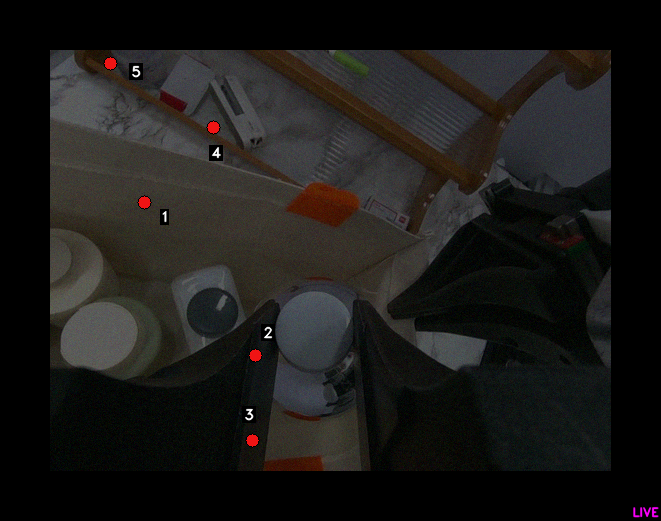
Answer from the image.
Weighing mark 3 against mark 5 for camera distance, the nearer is mark 3.
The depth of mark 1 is 0.239 m.
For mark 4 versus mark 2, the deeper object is mark 4.
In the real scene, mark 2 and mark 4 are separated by 0.466 m, point to point.
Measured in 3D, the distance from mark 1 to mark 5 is 0.343 m.
